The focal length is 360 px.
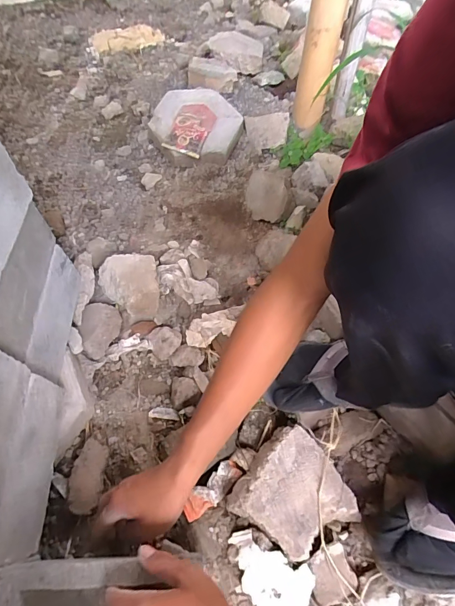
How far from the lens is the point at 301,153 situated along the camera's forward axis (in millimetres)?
843

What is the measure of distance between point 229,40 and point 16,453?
4.006ft

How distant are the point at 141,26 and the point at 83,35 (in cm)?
19.7

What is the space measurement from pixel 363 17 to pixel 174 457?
0.965 m

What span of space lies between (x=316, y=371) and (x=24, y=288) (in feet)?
1.360

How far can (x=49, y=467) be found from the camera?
472 mm

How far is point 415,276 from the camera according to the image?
6.36 inches

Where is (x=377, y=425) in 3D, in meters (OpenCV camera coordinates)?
(0.230, 0.188, 0.554)

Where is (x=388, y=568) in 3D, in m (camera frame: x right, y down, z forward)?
(0.193, 0.318, 0.433)

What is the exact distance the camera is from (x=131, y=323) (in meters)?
0.648

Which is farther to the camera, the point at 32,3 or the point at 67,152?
the point at 32,3

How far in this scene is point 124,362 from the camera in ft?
2.039

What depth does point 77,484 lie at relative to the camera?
491mm

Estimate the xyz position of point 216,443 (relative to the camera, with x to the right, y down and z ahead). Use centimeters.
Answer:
(-1.3, 16.2, 41.6)

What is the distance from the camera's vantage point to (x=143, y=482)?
41.1 centimetres

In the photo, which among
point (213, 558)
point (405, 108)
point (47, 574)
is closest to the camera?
point (405, 108)

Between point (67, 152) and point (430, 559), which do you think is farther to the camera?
point (67, 152)

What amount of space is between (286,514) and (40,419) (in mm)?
347

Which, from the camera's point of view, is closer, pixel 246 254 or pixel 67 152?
pixel 246 254

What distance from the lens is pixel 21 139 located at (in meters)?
0.858

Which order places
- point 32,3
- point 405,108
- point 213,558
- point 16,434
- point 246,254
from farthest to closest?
point 32,3
point 246,254
point 213,558
point 16,434
point 405,108

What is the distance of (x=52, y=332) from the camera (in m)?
0.521

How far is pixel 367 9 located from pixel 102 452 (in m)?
1.018
